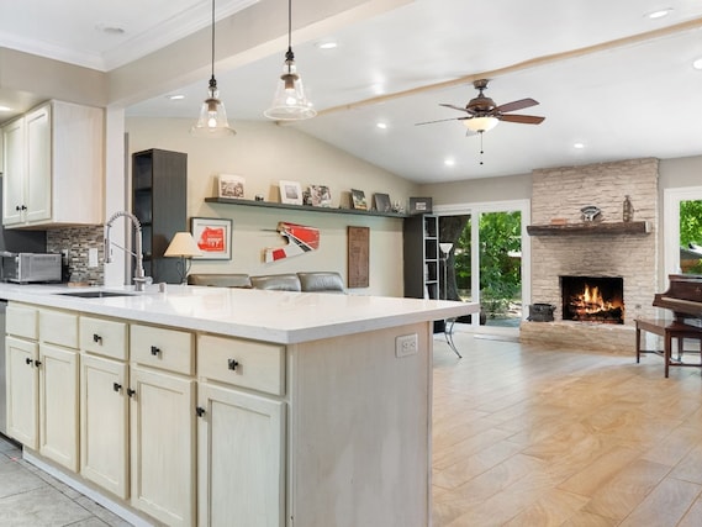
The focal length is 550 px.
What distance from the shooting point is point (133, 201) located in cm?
589

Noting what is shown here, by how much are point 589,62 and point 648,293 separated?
3.69m

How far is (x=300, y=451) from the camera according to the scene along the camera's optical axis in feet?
5.38

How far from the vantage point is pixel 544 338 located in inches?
306

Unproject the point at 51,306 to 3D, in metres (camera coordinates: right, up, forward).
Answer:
(-1.52, -0.22, 2.76)

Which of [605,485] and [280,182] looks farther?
[280,182]

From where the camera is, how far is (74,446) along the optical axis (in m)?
2.55

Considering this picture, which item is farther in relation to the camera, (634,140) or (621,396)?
(634,140)

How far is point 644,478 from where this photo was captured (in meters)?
2.97

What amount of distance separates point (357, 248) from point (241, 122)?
8.68 feet

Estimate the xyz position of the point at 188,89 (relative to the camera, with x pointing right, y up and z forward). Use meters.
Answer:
(-1.51, 1.61, 5.09)

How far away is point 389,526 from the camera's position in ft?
6.42

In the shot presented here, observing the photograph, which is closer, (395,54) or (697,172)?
(395,54)

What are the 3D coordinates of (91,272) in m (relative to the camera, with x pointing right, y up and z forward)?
(-1.89, -0.06, 3.98)

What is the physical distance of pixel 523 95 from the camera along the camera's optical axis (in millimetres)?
5814

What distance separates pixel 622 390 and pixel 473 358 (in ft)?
6.28

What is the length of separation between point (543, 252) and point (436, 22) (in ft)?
16.3

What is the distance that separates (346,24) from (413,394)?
1762 mm

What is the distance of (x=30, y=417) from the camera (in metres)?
2.91

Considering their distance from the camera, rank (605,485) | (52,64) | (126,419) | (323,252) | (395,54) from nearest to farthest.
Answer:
(126,419)
(605,485)
(52,64)
(395,54)
(323,252)

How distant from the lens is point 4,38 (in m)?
3.45

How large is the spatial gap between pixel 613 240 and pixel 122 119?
21.0 feet

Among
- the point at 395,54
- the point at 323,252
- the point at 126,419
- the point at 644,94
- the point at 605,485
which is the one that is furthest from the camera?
the point at 323,252
